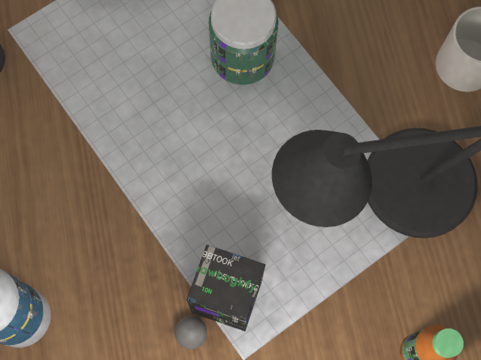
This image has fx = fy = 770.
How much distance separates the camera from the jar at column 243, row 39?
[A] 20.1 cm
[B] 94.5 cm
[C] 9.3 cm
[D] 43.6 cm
[B] 94.5 cm
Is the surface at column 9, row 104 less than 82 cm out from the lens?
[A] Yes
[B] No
[B] No
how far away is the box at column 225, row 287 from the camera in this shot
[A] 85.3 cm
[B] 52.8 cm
[A] 85.3 cm
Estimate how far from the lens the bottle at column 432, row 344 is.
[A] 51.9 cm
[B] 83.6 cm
[B] 83.6 cm
